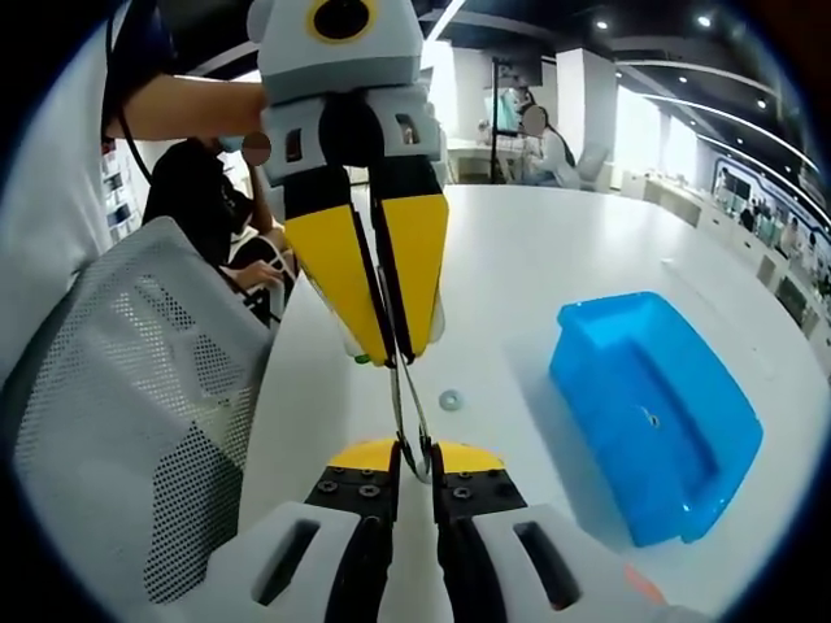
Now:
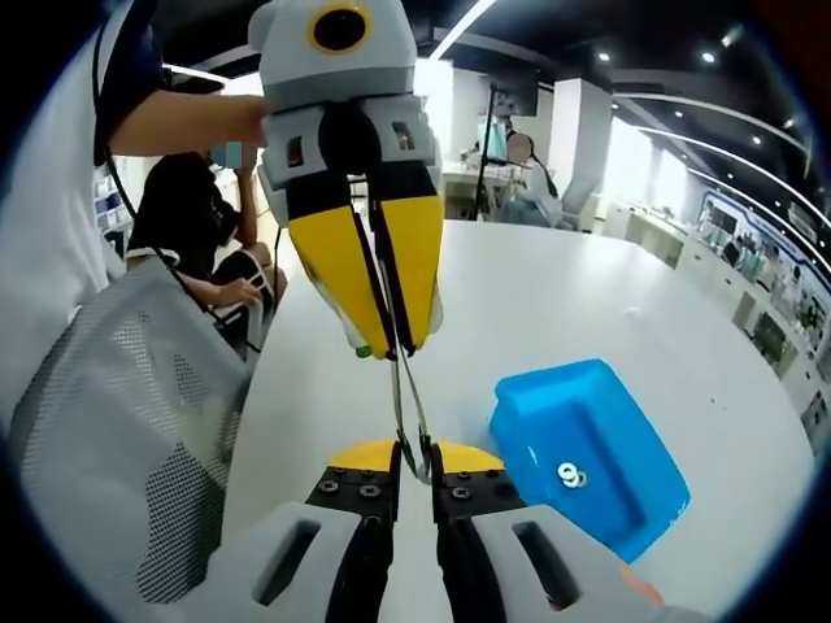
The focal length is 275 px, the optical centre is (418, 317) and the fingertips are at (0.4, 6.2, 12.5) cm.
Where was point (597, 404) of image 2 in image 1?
[654, 342]
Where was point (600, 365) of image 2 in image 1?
[654, 297]
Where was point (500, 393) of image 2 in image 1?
[564, 321]
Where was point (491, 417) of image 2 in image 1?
[552, 355]
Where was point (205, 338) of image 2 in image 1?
[221, 299]
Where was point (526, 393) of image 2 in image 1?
[590, 323]
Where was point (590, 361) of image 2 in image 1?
[643, 293]
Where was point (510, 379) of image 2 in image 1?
[573, 306]
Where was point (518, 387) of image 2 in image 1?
[582, 314]
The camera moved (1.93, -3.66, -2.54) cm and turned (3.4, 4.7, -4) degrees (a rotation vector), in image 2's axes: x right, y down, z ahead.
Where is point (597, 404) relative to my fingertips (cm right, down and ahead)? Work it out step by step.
Same point in image 1: (654, 342)
Lens distortion: too large to triangulate
Estimated depth ≈ 21.0 cm
Right of the camera ≈ 16.9 cm
Down from the camera ≈ 8.1 cm
Offset = (right, down, depth) − fingertips = (16.9, 8.1, 21.0) − (0.4, 6.2, 12.5) = (16.5, 1.9, 8.5) cm
Between the fingers? no
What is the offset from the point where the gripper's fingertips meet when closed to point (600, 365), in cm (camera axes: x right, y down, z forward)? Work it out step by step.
Same point in image 1: (654, 297)
Lens distortion: too large to triangulate
Estimated depth ≈ 21.2 cm
Right of the camera ≈ 16.9 cm
Down from the camera ≈ 4.4 cm
Offset = (right, down, depth) − fingertips = (16.9, 4.4, 21.2) − (0.4, 6.2, 12.5) = (16.5, -1.8, 8.7) cm
Between the fingers? no
